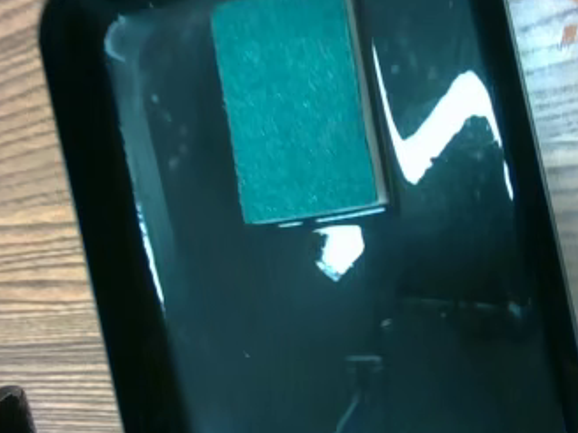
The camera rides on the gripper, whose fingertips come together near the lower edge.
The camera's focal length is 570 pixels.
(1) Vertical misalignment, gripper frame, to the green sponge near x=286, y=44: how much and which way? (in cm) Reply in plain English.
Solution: Seen from the wrist camera, the green sponge near x=286, y=44 sits off the gripper axis vertically, at 3.7 centimeters up.
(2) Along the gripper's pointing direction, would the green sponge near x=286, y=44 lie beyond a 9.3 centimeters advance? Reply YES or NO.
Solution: YES
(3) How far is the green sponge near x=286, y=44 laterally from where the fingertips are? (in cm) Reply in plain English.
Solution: Centering the tool tip on the green sponge near x=286, y=44 calls for a sideways translation of 0.8 centimeters left.
